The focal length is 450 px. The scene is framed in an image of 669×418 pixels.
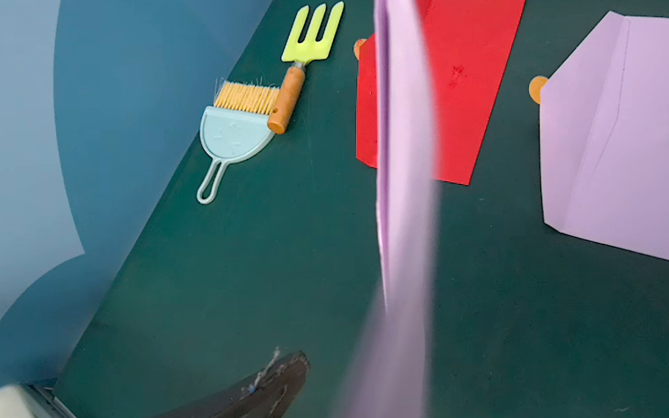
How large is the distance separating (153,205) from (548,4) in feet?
1.76

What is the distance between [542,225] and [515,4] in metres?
0.25

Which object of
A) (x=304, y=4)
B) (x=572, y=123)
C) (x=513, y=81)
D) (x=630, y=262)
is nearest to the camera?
(x=630, y=262)

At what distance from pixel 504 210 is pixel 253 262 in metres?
0.27

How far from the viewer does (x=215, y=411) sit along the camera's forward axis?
15.4 centimetres

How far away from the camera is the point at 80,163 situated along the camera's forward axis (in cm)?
56.2

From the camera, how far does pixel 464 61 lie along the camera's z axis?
49.1cm

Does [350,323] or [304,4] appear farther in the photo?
[304,4]

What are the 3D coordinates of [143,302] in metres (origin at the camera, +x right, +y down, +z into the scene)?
(-0.224, 0.105, 0.551)

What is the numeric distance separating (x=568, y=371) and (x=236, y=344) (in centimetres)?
31.9

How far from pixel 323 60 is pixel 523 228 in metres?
0.33

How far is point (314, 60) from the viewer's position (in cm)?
59.3

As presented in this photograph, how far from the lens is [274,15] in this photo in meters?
0.67

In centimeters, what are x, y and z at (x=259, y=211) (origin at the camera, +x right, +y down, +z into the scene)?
(-8.4, 0.4, 53.1)

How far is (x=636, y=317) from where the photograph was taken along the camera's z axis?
32.2 centimetres

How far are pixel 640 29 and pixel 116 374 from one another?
2.116ft

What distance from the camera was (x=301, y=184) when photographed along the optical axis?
20.48 inches

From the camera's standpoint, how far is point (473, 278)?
1.280ft

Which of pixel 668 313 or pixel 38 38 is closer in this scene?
pixel 668 313

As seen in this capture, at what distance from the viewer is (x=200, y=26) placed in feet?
2.08

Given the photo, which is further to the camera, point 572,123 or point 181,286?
point 181,286

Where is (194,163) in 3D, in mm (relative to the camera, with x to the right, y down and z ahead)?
(-179, -53, 613)

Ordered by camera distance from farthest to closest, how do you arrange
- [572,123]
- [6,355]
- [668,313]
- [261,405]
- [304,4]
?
[304,4], [6,355], [572,123], [668,313], [261,405]
